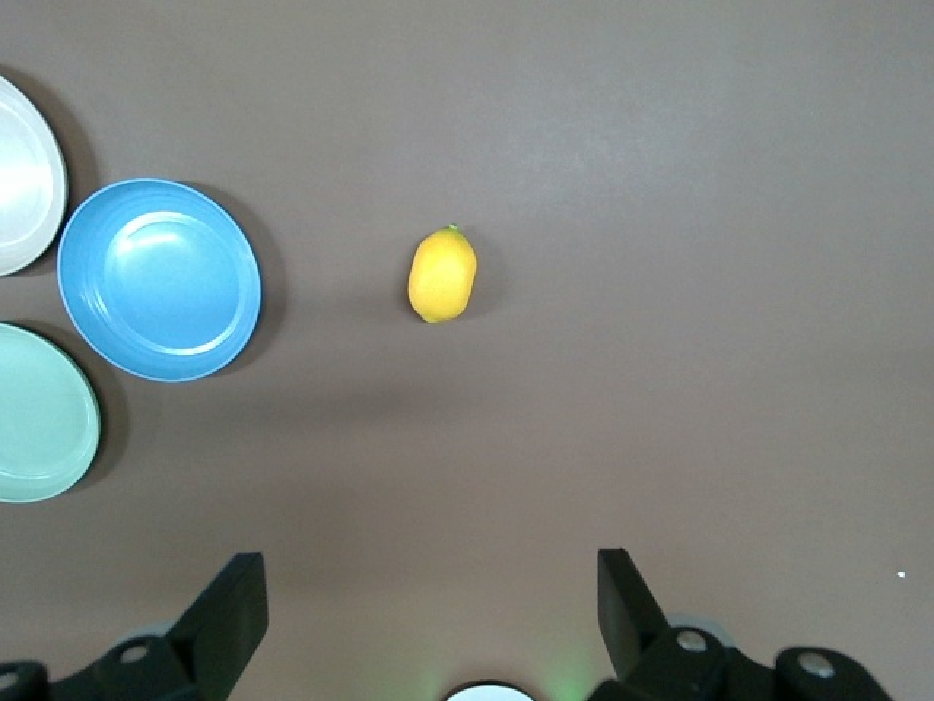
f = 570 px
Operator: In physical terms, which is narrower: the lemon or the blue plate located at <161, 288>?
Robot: the lemon
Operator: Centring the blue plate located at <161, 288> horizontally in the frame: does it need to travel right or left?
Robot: right
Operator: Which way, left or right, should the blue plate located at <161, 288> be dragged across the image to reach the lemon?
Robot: right
